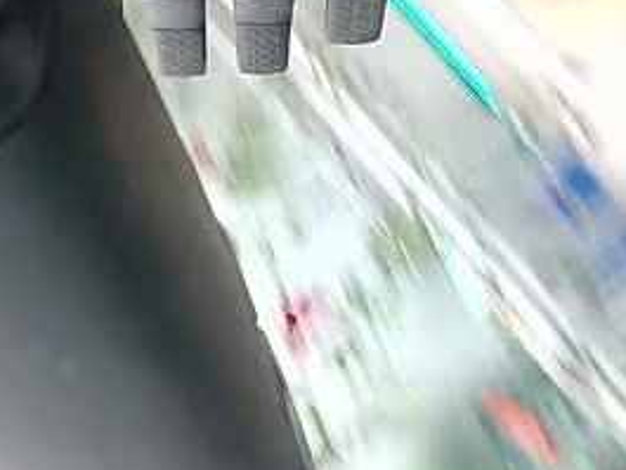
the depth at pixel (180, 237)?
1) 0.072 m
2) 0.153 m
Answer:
1) 0.072 m
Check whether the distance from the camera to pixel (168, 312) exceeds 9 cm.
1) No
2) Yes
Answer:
1) No
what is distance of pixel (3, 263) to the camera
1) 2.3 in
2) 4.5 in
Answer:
1) 2.3 in
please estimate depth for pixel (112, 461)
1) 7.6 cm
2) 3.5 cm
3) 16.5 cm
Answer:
1) 7.6 cm
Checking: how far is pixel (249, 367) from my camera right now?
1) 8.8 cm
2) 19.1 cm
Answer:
1) 8.8 cm
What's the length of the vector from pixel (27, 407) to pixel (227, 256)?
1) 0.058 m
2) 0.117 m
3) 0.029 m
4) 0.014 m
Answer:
3) 0.029 m
